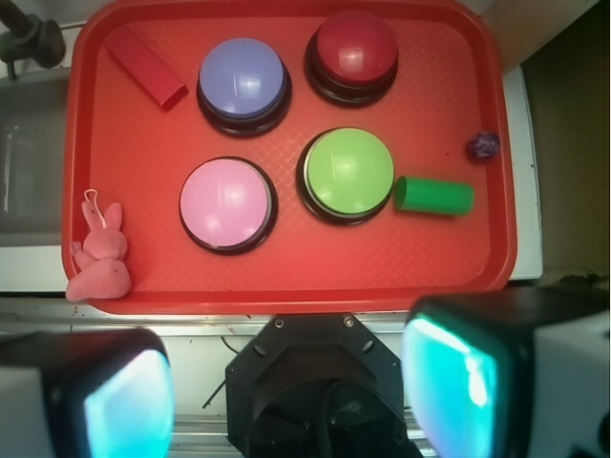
### Find the distance between the spot at pixel column 122, row 295 and the camera. [millimeters] No need to be exact. Say it as you would aloud.
two hundred sixty-nine millimetres

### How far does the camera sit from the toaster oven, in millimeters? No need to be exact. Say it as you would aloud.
not visible

### Would you say the spot at pixel column 590, row 113 lies more than 400 millimetres from where the camera is? (Y/N)
N

